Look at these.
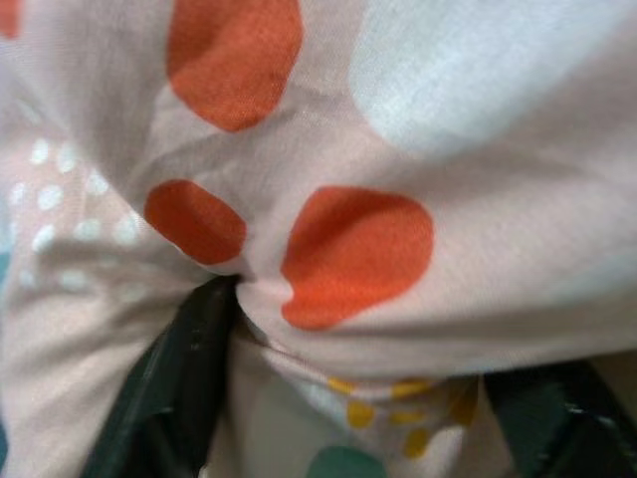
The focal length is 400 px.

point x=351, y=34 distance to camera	5.8 centimetres
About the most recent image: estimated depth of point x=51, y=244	9.6 centimetres
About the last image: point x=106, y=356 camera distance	9.6 centimetres
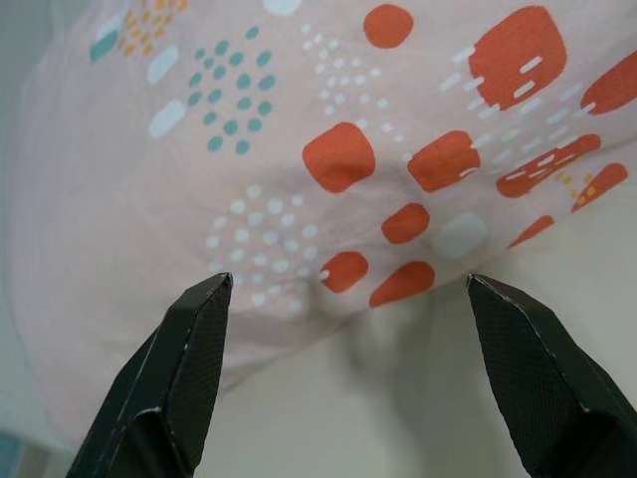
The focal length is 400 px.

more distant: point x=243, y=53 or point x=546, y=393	point x=243, y=53
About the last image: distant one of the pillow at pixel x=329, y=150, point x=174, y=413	the pillow at pixel x=329, y=150
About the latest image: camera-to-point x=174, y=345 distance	7.6 centimetres
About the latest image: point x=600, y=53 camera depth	15.4 centimetres
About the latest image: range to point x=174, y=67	20.5 centimetres
